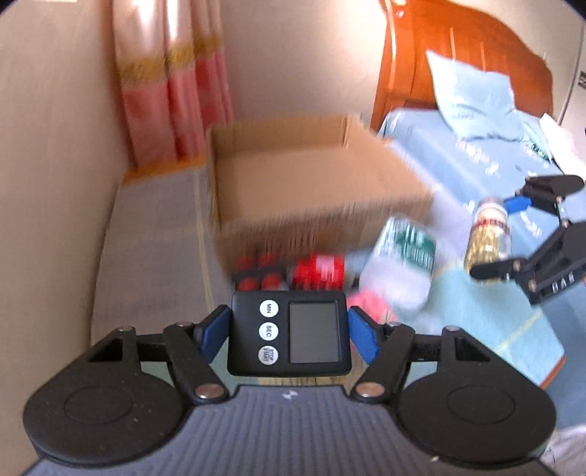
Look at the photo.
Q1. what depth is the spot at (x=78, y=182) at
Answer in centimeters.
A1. approximately 27.9 cm

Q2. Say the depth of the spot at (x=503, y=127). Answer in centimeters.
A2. approximately 95.5 cm

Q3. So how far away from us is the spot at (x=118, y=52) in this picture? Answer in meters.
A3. approximately 0.339 m

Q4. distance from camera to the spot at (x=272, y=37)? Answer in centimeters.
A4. approximately 84.6 cm

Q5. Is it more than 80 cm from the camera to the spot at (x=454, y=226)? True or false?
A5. false

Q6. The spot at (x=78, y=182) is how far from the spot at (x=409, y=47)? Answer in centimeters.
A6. approximately 120.8 cm

